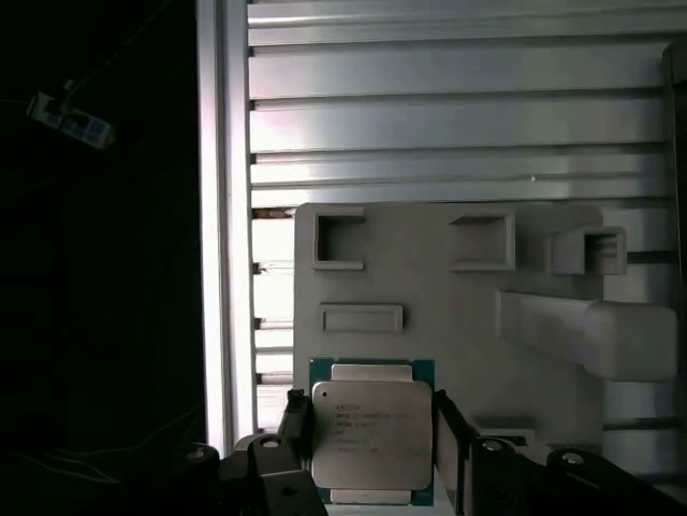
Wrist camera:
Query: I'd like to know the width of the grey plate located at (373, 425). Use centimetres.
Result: 4.1 cm.
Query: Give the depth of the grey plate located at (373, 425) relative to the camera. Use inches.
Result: 5.8 in.
